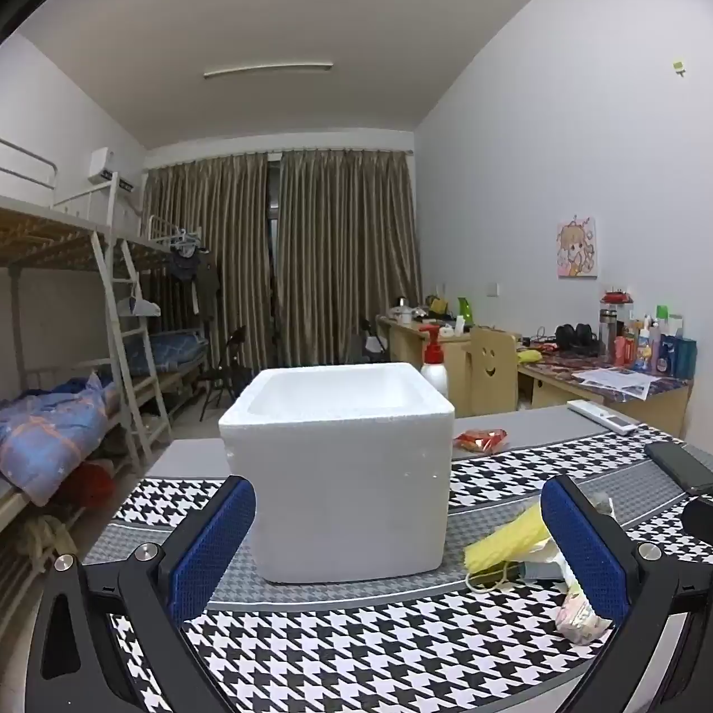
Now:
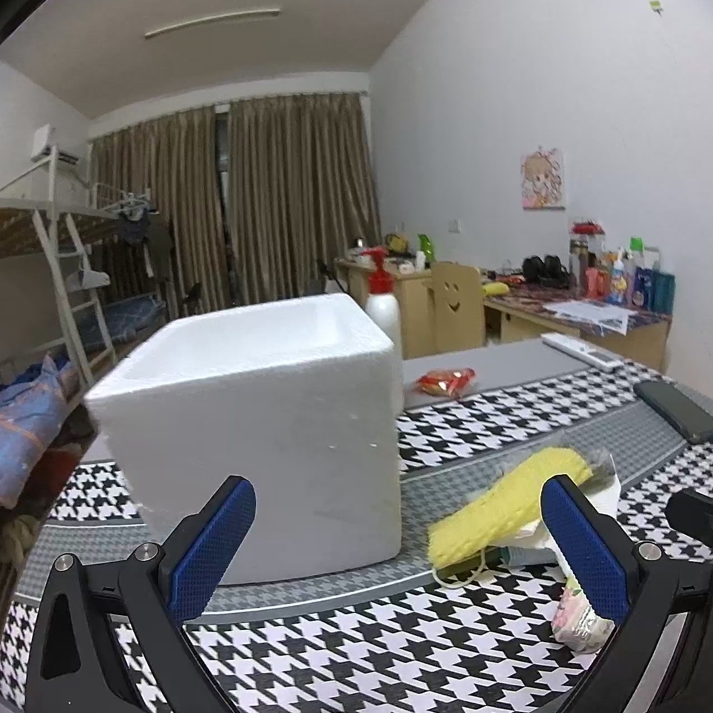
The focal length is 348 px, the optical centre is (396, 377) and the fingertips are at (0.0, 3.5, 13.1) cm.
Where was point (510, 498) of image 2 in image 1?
[527, 524]
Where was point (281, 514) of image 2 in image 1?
[348, 529]
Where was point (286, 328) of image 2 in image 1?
[359, 388]
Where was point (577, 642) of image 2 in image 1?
[574, 633]
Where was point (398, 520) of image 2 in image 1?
[443, 541]
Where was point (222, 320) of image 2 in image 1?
[307, 375]
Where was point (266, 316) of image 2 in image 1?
[343, 375]
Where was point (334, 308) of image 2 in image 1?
[400, 374]
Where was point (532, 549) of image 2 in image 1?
[542, 563]
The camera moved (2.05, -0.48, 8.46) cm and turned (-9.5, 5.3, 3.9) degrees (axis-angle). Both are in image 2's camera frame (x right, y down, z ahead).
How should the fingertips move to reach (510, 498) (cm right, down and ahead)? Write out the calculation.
In image 1: (527, 524)
Lens distortion: too large to triangulate
Depth ~ 20.3 cm
Right of the camera ~ 7.2 cm
Down from the camera ~ 7.7 cm
From the fingertips = (right, down, depth) - fingertips = (7.2, 7.7, 20.3) - (0.0, 3.5, 13.1) = (7.2, 4.2, 7.2) cm
Is that point where the fingertips would close? no
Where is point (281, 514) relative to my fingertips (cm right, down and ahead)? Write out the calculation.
In image 1: (348, 529)
Lens distortion: too large to triangulate
Depth ~ 18.6 cm
Right of the camera ~ -6.8 cm
Down from the camera ~ 8.1 cm
From the fingertips = (right, down, depth) - fingertips = (-6.8, 8.1, 18.6) - (0.0, 3.5, 13.1) = (-6.8, 4.6, 5.5) cm
Is that point where the fingertips would close? no
